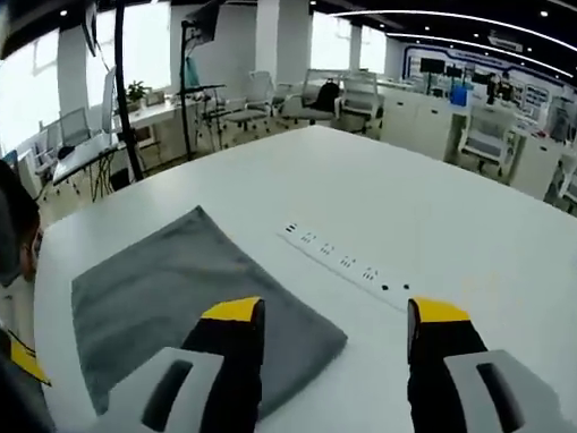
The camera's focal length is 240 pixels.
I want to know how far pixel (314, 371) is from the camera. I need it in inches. around 9.0 inches
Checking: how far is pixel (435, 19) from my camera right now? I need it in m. around 3.517 metres
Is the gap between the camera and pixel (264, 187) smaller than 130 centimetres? yes
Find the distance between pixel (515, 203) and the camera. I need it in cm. around 45.0 centimetres
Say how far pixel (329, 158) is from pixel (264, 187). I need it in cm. around 25.5 centimetres
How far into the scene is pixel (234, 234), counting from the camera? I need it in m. around 0.440 metres
